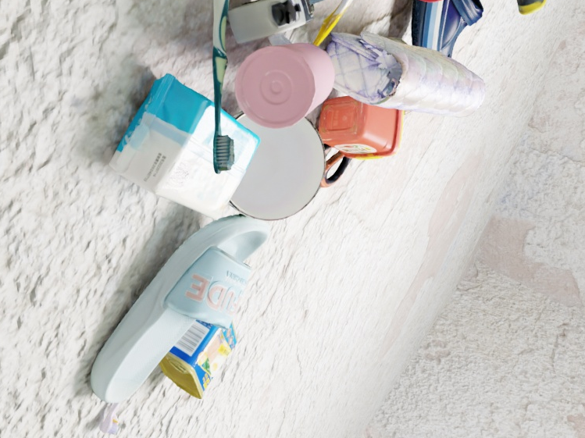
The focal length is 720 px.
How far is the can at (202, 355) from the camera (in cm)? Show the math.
Edge pixels: (232, 324), (187, 393)
True span across the line of sight ≈ 9.7 cm
Apparent span = √((232 - 187)² + (393 - 324)²) = 82 px
Depth = focal length · true span / apparent span = 720 · 9.7 / 82 = 85.2 cm
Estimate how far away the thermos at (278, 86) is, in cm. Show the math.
Edge pixels: (234, 83), (334, 83)
True span across the line of sight ≈ 9.1 cm
Apparent span = 334 - 234 = 100 px
Depth = focal length · true span / apparent span = 720 · 9.1 / 100 = 65.5 cm
